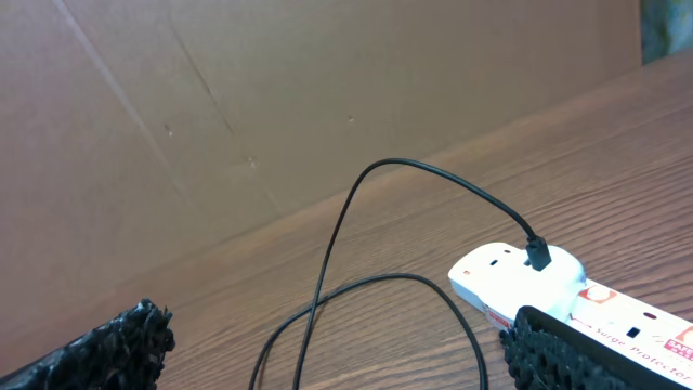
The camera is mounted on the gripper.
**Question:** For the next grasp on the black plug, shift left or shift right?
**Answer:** It's right for the black plug.

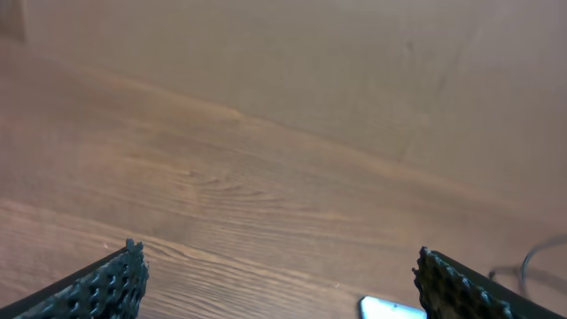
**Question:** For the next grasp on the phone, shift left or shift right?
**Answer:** It's right for the phone.

